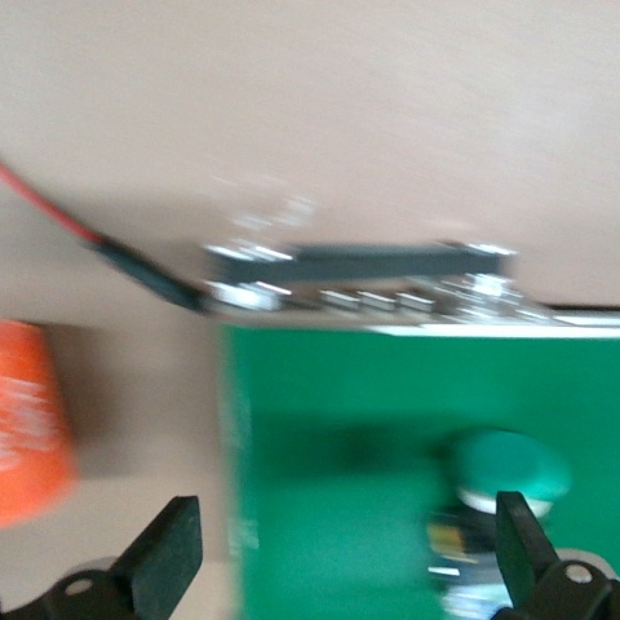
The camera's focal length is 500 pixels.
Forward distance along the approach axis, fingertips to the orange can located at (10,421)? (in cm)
~5.1 centimetres

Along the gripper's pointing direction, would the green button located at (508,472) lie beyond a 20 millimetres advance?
Yep

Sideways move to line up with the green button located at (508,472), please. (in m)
0.063 metres to the right

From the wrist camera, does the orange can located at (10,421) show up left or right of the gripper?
Left

